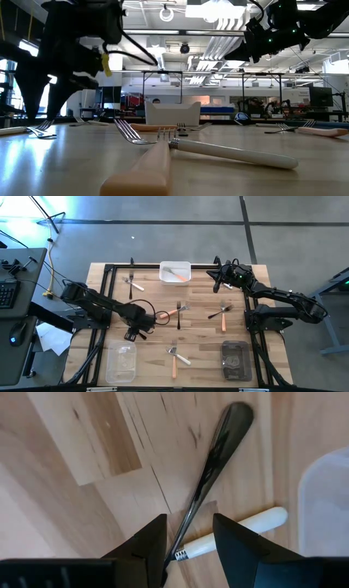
The approach-axis offset between the TCP and the white-handled fork seen at column 266, row 520 is 2.5 centimetres.
The approach-axis offset between the TCP and the dark all-metal fork seen at column 210, row 473 is 1.7 centimetres.
The side offset from the fingertips to the dark all-metal fork seen at column 210, row 473 works out to 1.2 centimetres right.
To be in line with the white-handled fork seen at column 266, row 520, the fingertips should slide 6.1 centimetres right.
